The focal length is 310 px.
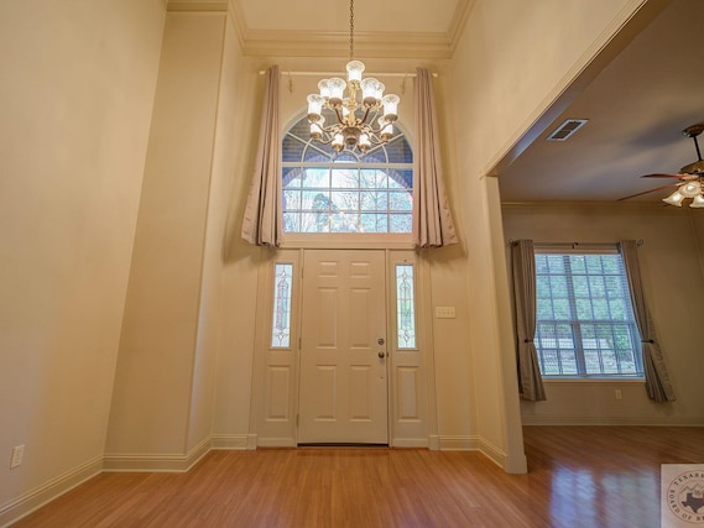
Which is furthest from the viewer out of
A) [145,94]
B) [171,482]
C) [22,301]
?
[145,94]

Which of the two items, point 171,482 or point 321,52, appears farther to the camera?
point 321,52

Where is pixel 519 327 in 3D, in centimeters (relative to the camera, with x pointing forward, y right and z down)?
(464, 237, 91)

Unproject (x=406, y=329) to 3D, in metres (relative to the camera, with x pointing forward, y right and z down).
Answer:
(3.52, 0.59, 0.73)

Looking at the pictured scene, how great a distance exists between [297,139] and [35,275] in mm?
3015

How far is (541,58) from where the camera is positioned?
230cm

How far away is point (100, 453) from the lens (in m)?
2.45

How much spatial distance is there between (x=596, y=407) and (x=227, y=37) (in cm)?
666

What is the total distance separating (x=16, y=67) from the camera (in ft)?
5.59

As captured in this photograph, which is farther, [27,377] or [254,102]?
[254,102]

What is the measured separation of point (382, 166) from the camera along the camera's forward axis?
402cm

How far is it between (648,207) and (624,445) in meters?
3.68

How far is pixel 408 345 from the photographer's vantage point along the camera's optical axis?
11.4ft

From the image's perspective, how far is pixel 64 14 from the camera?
202cm

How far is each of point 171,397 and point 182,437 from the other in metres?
0.34

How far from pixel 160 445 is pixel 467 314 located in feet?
10.3

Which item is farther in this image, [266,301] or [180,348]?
[266,301]

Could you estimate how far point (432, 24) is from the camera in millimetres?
3906

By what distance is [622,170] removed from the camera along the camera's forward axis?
4.25m

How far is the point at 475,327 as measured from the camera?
3337mm

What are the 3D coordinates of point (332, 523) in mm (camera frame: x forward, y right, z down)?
(1880, -126, 1556)

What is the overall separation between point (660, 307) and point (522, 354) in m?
2.26

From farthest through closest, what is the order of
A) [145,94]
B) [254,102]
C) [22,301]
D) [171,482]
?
1. [254,102]
2. [145,94]
3. [171,482]
4. [22,301]
